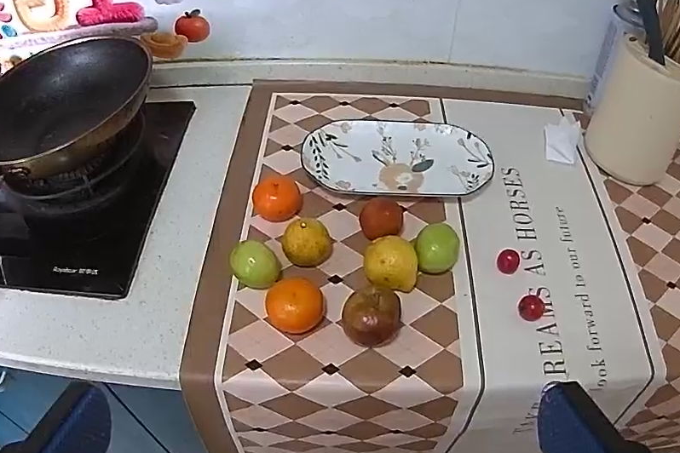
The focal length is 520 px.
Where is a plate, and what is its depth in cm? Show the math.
Location: (353, 156)
Endpoints: (300, 154), (492, 161)
Span in pixels = √((492 − 300)² + (161 − 154)²) = 192 px
Real span ≈ 28.4 cm
Distance from the camera = focal length × real span / span in pixels = 520 × 28.4 / 192 = 76.9 cm
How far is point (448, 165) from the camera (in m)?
0.757
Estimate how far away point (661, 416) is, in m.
0.610
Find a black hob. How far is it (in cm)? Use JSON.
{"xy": [88, 255], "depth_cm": 65.9}
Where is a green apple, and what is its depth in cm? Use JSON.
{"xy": [438, 243], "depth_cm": 61.4}
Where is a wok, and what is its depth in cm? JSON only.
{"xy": [50, 113], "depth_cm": 76.2}
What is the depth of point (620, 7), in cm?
71.4
